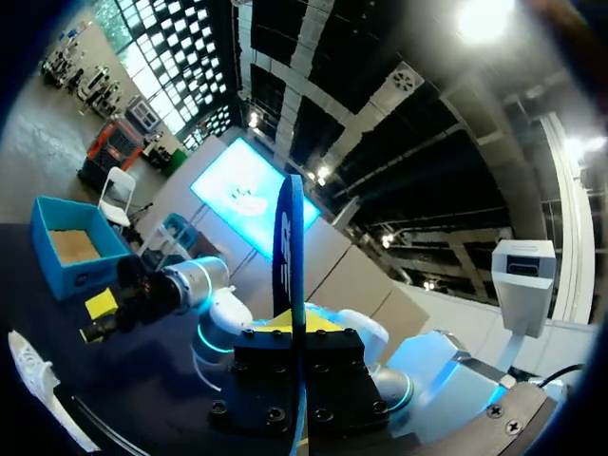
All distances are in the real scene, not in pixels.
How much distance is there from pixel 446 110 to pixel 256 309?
6057 mm

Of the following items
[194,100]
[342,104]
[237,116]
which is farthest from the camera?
[237,116]

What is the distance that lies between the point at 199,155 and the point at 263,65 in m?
6.768

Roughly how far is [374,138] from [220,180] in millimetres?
6199

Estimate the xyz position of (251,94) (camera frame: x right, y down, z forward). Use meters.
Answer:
(-2.501, -6.781, 7.933)

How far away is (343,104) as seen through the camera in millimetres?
5685

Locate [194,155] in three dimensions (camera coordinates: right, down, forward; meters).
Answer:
(-1.411, -1.013, 2.216)

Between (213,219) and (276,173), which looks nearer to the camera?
(276,173)

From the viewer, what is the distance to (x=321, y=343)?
0.245 feet

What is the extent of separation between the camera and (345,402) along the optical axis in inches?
1.98

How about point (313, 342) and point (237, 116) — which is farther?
point (237, 116)

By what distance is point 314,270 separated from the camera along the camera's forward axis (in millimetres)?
2142

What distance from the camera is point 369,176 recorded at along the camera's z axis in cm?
765.0

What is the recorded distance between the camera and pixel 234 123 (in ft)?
30.193

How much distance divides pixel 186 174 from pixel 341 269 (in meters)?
2.232

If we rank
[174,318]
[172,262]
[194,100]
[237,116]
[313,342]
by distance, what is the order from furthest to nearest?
1. [237,116]
2. [194,100]
3. [172,262]
4. [174,318]
5. [313,342]

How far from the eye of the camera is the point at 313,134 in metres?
7.890

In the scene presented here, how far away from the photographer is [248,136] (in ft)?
31.773

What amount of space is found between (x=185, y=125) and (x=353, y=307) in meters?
10.246

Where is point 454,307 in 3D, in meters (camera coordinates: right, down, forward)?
(1.972, 0.966, 1.918)

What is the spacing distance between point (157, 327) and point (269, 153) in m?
10.693

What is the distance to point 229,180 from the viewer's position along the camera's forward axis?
1.619m

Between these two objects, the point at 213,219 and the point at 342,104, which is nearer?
the point at 213,219
